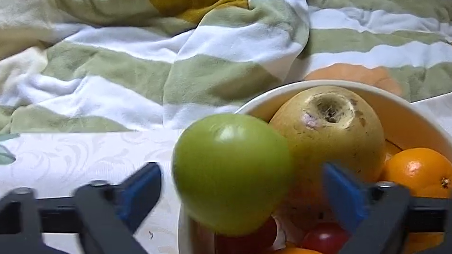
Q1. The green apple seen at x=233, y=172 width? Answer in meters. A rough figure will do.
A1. 0.05 m

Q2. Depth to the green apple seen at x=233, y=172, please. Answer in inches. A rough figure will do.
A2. I'd estimate 5 in.

